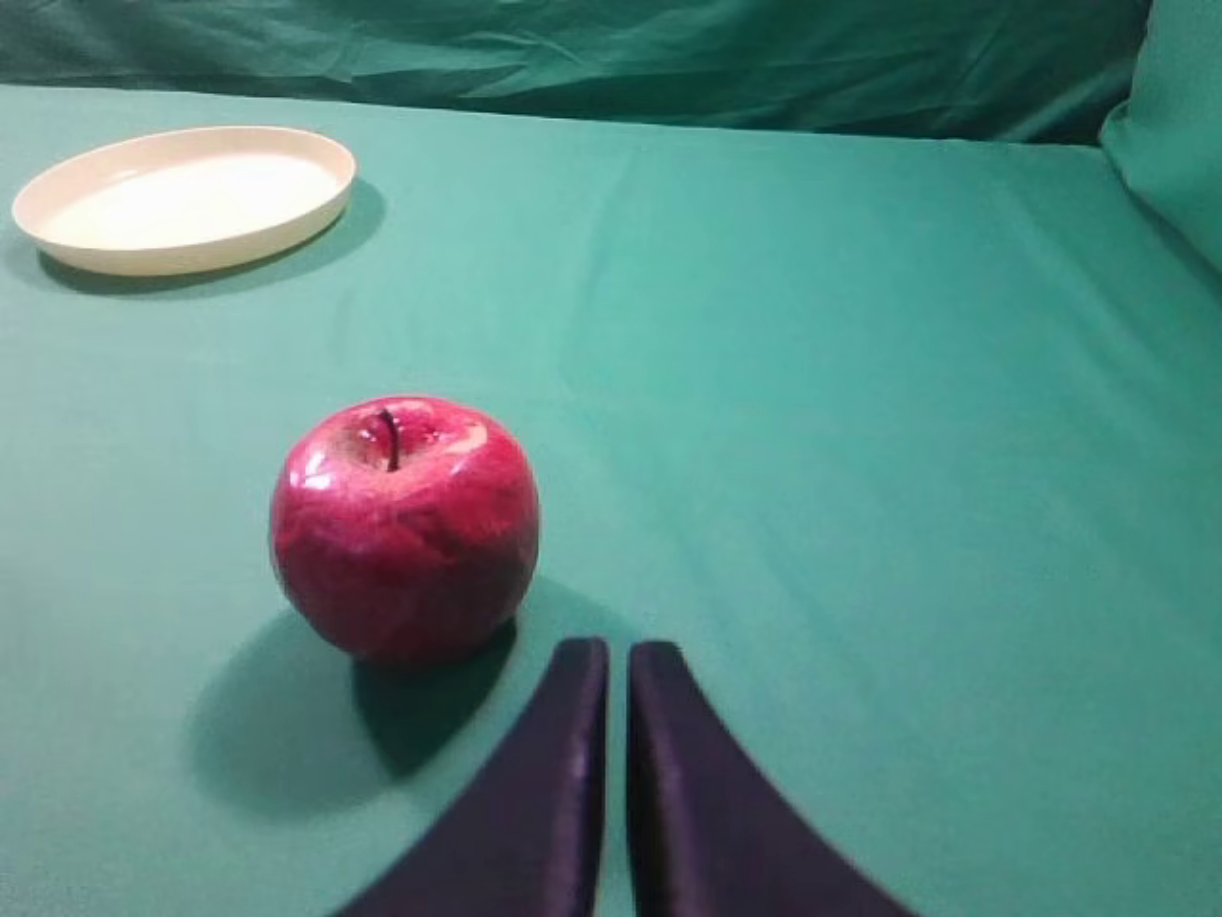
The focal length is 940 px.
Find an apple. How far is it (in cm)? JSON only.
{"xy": [405, 501], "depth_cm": 25.2}
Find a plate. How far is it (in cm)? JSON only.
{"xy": [205, 199], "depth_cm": 57.6}
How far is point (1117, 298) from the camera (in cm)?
47.2
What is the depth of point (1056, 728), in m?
0.274
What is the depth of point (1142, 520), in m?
0.343
